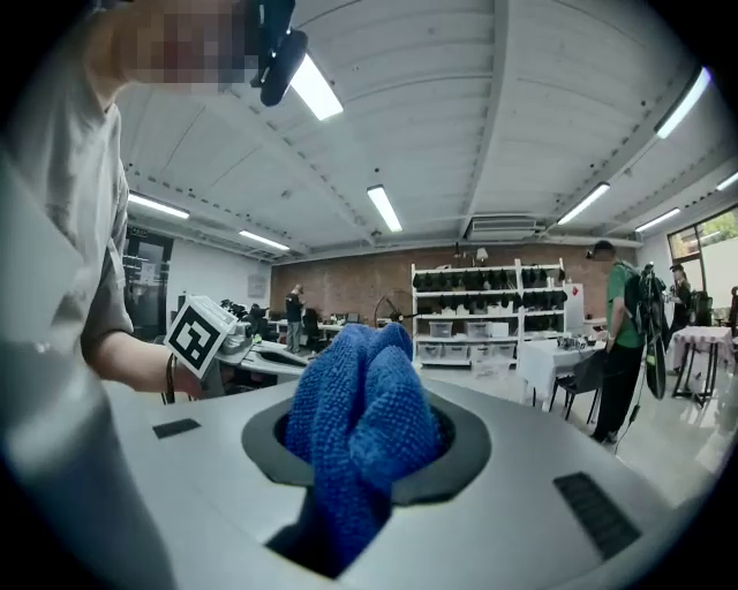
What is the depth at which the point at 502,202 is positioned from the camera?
7.831 feet

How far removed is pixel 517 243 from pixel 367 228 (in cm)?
338.2

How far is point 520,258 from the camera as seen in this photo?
3099 mm

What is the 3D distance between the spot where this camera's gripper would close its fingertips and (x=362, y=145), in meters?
2.19

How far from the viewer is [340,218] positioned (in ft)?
10.74

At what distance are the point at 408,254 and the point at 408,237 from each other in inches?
15.54

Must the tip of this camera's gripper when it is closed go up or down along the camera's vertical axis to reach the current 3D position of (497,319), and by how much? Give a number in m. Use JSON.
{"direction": "down", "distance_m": 0.517}

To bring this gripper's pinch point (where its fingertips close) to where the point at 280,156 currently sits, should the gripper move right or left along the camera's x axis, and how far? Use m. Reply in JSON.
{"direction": "left", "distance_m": 0.944}

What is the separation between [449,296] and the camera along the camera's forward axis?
309.9cm

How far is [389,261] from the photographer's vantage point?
4168mm

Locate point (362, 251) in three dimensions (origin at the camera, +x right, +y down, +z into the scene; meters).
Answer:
(-0.212, -0.974, 4.384)

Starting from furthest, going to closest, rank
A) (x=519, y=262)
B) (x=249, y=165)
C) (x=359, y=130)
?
(x=519, y=262)
(x=249, y=165)
(x=359, y=130)

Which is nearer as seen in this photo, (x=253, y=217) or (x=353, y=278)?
(x=253, y=217)

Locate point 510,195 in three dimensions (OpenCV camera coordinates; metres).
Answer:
(2.245, -1.528, 2.166)

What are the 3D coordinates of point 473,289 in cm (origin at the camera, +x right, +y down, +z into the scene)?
(190.1, -0.1, 297.1)

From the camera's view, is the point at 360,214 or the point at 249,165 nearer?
the point at 249,165

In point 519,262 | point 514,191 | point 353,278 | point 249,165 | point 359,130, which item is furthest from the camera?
point 353,278

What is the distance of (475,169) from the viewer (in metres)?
1.76

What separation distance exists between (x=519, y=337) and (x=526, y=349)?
164.1 cm

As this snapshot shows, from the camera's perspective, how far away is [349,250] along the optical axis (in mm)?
4490

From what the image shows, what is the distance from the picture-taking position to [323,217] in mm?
3191

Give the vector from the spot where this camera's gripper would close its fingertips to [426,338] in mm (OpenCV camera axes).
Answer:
(1051, 865, 3053)

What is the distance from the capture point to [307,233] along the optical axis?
154.59 inches

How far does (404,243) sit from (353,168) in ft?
7.87

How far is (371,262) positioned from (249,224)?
288.9 centimetres

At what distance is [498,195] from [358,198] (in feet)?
7.52
